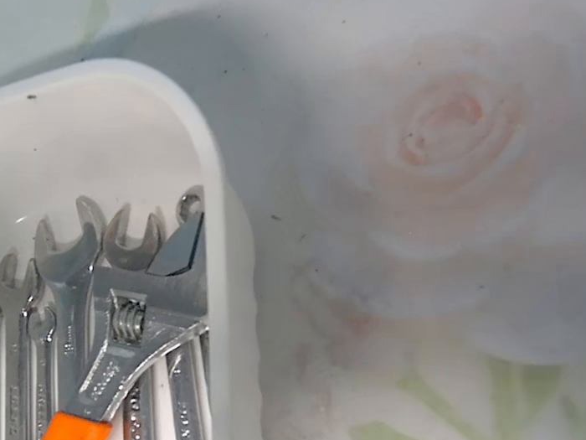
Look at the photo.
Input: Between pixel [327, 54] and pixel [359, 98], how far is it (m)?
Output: 0.022 m
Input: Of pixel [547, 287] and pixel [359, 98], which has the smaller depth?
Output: pixel [547, 287]
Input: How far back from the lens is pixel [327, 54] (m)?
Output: 0.232 m
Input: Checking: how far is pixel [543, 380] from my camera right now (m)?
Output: 0.186 m
